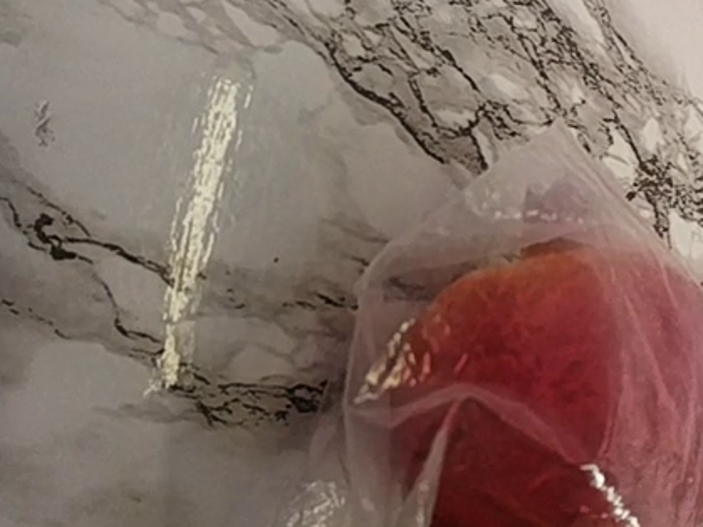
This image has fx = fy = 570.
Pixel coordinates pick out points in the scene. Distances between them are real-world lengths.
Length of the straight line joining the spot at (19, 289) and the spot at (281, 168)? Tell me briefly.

My estimate is 0.056 metres.

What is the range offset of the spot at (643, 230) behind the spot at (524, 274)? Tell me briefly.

Around 0.061 metres deeper.

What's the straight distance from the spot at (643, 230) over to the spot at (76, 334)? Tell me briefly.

Approximately 0.167 metres.

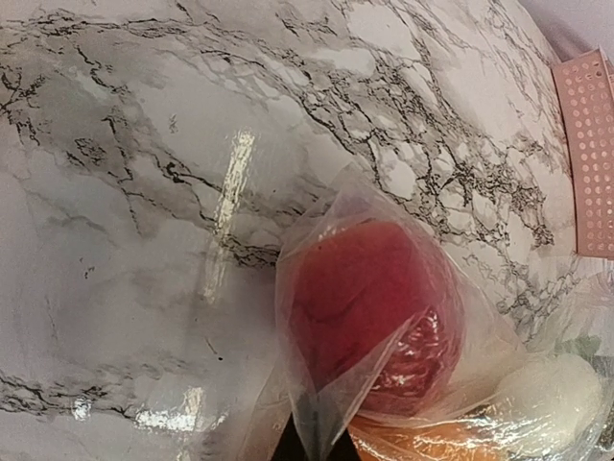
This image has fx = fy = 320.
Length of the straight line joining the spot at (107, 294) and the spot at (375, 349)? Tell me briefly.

My estimate is 0.099 metres.

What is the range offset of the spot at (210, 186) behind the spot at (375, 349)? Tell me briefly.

Around 0.032 metres deeper.

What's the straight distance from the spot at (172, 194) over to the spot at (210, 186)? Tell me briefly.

Approximately 0.016 metres.

